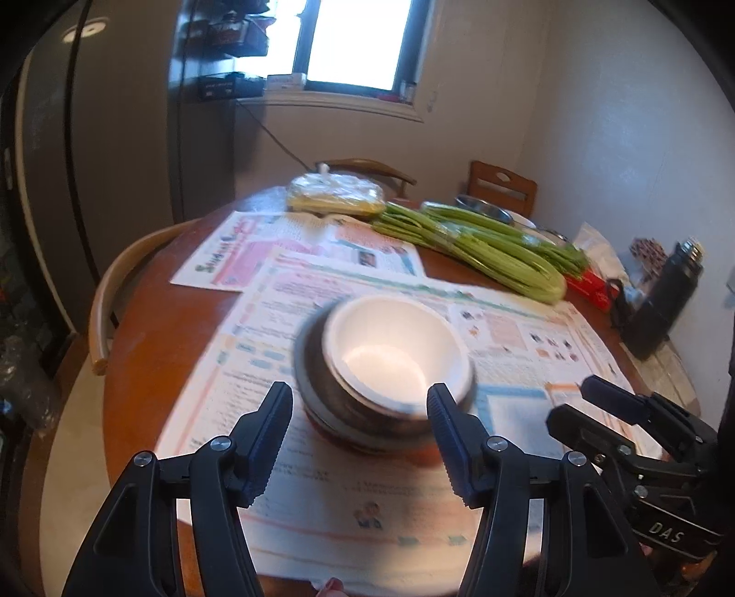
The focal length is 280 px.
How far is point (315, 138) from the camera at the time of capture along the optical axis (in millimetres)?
1179

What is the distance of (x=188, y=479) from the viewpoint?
0.201ft

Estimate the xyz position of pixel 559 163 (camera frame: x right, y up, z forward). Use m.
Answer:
(0.964, 0.741, 0.997)

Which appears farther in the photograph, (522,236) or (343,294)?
(522,236)

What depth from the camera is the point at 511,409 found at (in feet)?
0.883

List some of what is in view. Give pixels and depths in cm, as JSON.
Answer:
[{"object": "round wooden table", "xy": [155, 331], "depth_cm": 26.7}, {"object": "white bowl", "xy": [394, 353], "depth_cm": 24.4}]

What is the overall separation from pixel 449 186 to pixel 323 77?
90.1cm

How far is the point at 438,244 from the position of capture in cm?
51.4

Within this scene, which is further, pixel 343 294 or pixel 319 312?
pixel 343 294

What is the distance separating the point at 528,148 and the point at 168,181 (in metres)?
1.691

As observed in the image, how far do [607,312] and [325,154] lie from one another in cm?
133.4

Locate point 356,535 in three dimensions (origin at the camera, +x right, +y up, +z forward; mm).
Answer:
(-5, -163, 163)

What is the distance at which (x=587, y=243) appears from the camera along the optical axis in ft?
1.628

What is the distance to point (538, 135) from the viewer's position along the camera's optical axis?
1.091 metres

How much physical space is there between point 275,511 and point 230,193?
4.640ft

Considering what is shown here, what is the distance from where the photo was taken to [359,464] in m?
0.210

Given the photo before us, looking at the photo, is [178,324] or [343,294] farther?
[343,294]

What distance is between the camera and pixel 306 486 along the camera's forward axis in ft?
0.617
